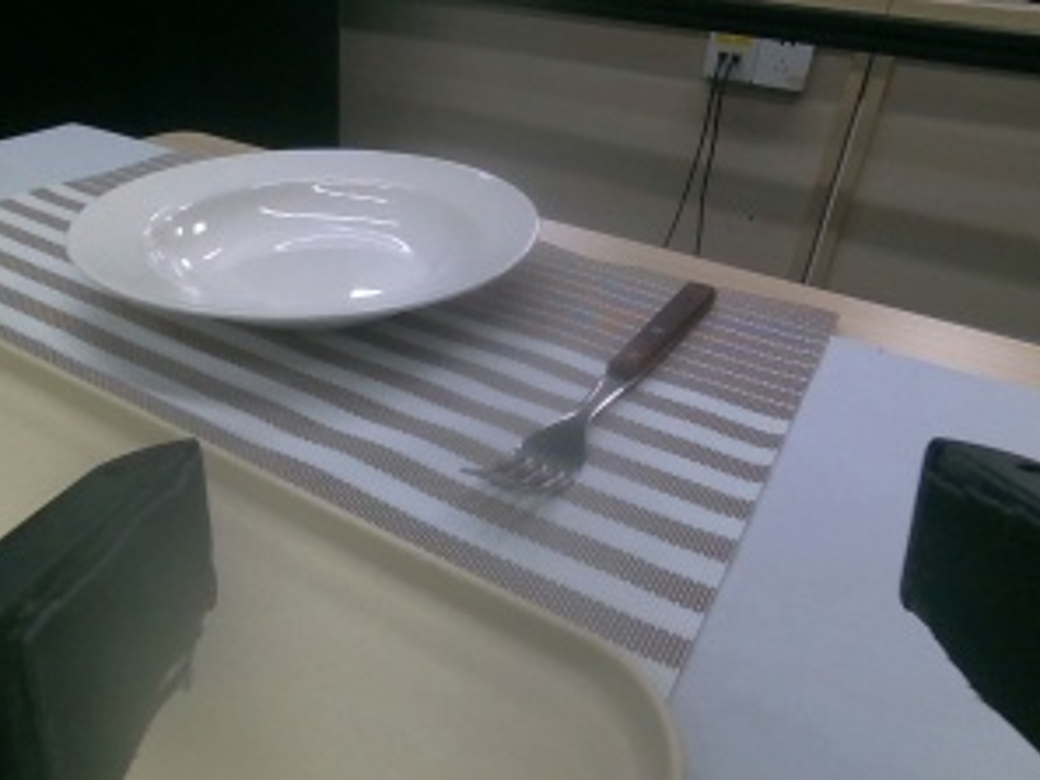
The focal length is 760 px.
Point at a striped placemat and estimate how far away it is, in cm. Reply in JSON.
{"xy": [390, 400], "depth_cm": 29.1}
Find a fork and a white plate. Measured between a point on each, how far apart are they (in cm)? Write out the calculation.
Fork: pixel (544, 463), depth ≈ 26.5 cm
White plate: pixel (323, 236), depth ≈ 40.6 cm
Gap in the image plane ≈ 15.6 cm
Depth gap = 40.6 - 26.5 = 14.1 cm
Total distance = √(gap in the image plane² + depth gap²) = √(15.6² + 14.1²) = 21.0 cm
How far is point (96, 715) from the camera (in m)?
0.065
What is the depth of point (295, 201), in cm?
41.9
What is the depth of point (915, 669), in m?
0.199
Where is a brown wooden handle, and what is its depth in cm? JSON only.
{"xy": [677, 316], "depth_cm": 34.3}
